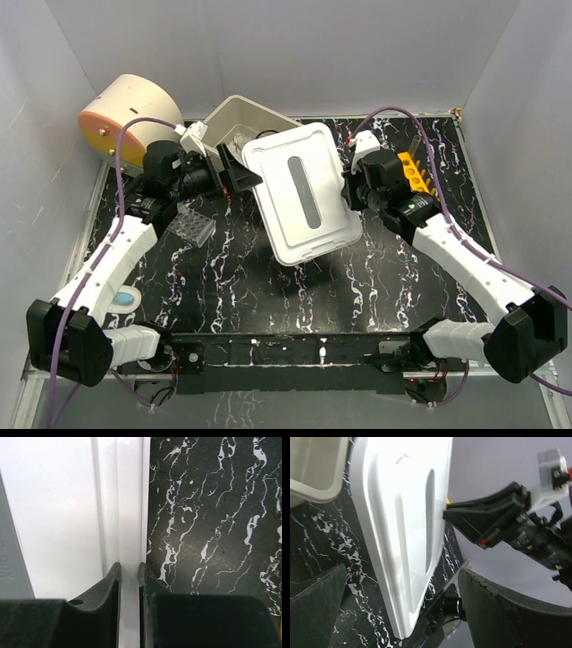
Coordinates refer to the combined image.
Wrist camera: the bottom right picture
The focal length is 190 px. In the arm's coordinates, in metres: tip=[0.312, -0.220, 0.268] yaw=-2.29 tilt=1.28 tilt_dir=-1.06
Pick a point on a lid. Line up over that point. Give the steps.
Lid: pixel (405, 525)
Going straight down, the gripper lands at: (380, 569)
Gap right in the picture ~ 0.010 m
Gap up in the picture ~ 0.039 m
Picture right, in the arm's axes = (cos(yaw), sin(yaw)) = (cos(-2.29), sin(-2.29)) = (-0.659, -0.752)
Picture up, in the arm's axes = (-sin(yaw), cos(yaw)) = (0.752, -0.659)
Move = gap right * picture right + gap up * picture up = 0.010 * (-0.659, -0.752) + 0.039 * (0.752, -0.659) = (0.023, -0.033) m
Goal = tip + move = (0.312, -0.220) + (0.023, -0.033) = (0.335, -0.253) m
Length of the move = sqrt(0.023**2 + (-0.033)**2) = 0.040 m
Lined up before moving (within 0.02 m)? 0.040 >= 0.02, so no
